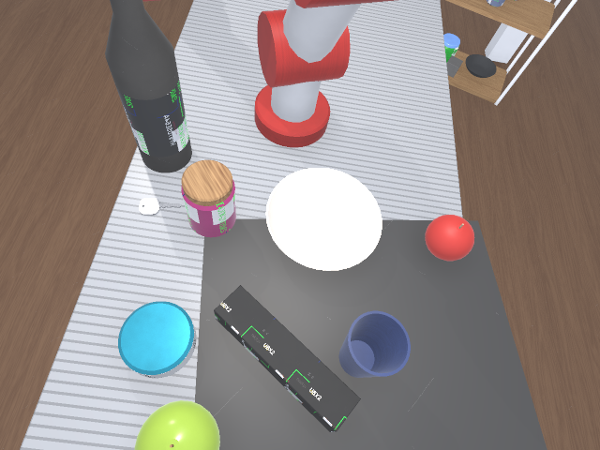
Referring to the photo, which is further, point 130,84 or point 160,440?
point 130,84

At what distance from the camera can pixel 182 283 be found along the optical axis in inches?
20.88

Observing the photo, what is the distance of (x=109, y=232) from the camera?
0.551 m

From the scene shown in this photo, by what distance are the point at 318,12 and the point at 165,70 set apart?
0.603ft

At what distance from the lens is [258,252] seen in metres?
0.564

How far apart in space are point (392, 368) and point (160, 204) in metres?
0.383

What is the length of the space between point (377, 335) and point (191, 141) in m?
0.410

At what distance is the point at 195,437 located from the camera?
1.265 ft

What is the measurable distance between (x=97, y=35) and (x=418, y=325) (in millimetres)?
1723

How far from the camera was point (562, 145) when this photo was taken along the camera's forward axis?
1660 millimetres

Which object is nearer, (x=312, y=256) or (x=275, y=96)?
(x=312, y=256)

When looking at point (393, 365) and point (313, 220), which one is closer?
point (393, 365)

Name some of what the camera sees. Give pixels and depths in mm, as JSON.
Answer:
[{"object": "key", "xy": [154, 206], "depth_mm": 575}, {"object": "bowl", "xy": [323, 218], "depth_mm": 599}, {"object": "jar", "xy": [209, 198], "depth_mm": 480}, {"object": "cup", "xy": [375, 346], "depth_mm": 505}]

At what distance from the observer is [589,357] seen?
1.237 metres

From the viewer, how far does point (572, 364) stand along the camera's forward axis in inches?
48.05

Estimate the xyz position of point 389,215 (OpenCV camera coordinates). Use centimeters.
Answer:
(14.0, -1.5, 62.2)

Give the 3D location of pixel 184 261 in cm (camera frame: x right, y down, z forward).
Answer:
(-15.8, 4.9, 54.5)

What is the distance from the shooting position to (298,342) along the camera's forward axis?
47.2 centimetres
